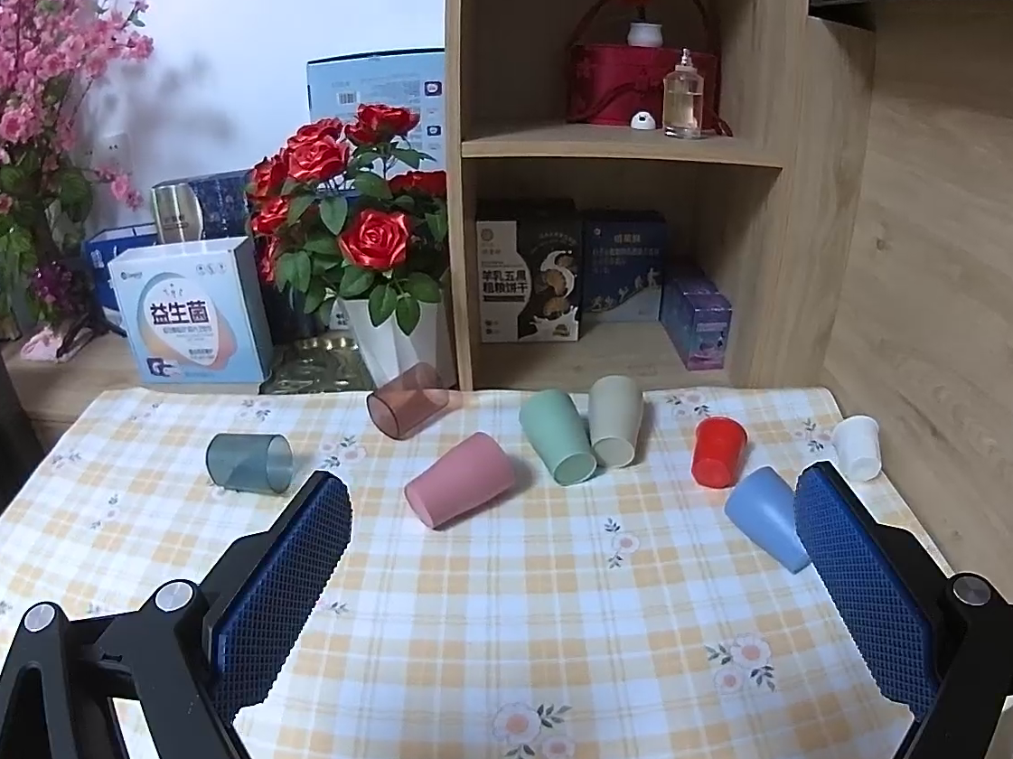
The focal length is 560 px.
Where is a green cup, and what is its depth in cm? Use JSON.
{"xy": [558, 436], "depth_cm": 62.5}
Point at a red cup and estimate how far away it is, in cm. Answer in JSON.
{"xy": [718, 450], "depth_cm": 61.8}
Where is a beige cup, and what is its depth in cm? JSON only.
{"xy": [613, 421], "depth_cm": 65.4}
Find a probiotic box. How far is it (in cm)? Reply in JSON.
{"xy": [192, 326], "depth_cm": 77.5}
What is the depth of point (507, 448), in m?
0.69
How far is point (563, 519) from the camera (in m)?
0.58
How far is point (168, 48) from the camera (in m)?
0.81
